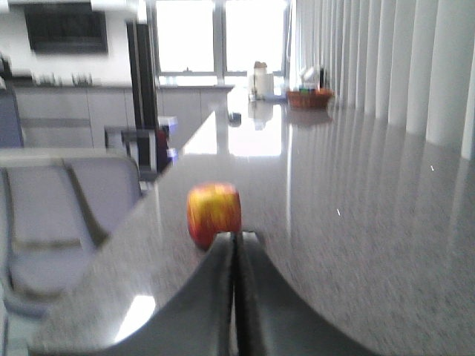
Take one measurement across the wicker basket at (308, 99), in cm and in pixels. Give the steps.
Real size: about 19.8 cm
Endpoints: (288, 100), (330, 98)
Size in the image = sqrt((330 - 288)^2 + (100 - 98)^2) = 42 px
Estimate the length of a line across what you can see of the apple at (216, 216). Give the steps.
Real size: about 6.4 cm
Endpoints: (187, 216), (240, 216)
Size in the image = 240 - 187 = 53 px
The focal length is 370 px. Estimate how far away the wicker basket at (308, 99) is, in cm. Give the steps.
Distance = focal length * real size / size in the image = 370 * 19.8 / 42 = 174.4 cm
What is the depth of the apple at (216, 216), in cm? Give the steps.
Distance = focal length * real size / size in the image = 370 * 6.4 / 53 = 44.7 cm
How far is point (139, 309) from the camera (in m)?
0.34
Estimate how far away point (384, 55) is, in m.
1.36
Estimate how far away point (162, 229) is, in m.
0.50
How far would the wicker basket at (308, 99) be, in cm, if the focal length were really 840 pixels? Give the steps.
Distance = focal length * real size / size in the image = 840 * 19.8 / 42 = 396.0 cm
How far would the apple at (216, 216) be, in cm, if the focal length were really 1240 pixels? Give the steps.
Distance = focal length * real size / size in the image = 1240 * 6.4 / 53 = 149.7 cm
